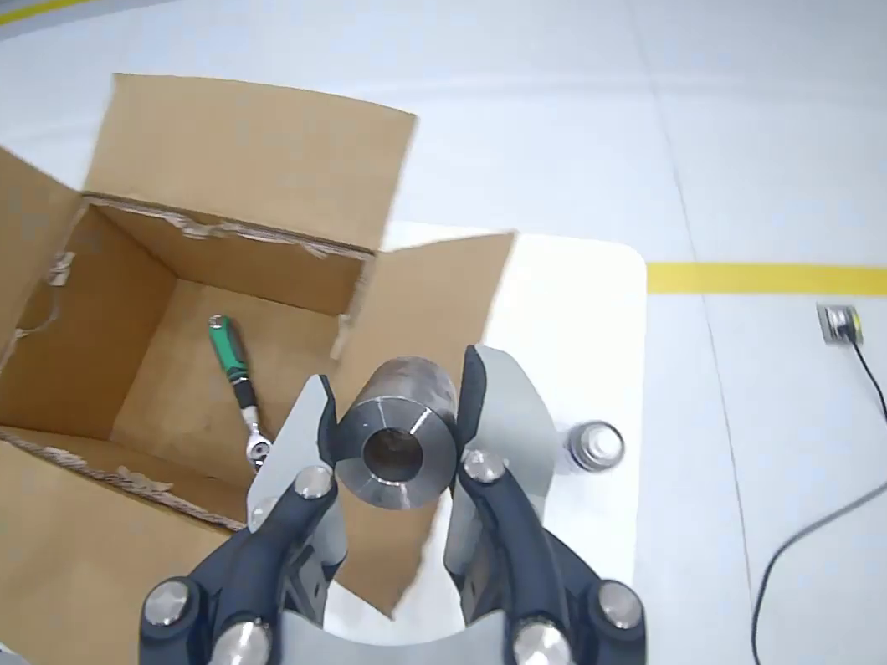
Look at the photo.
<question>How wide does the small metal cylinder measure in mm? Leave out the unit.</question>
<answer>45</answer>
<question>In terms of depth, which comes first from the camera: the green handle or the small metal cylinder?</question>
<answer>small metal cylinder</answer>
